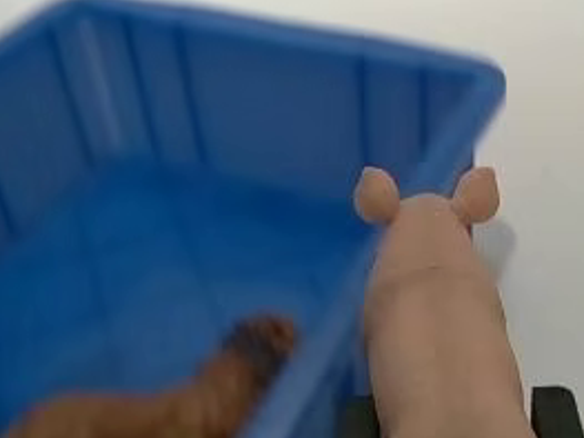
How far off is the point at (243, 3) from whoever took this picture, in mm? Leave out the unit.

501

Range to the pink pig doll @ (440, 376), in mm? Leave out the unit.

155

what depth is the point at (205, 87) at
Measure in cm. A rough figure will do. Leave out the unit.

35

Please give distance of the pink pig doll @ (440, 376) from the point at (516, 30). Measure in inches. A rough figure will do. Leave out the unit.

13

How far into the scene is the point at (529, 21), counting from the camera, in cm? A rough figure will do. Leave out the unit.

46

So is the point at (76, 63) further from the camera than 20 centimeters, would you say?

yes

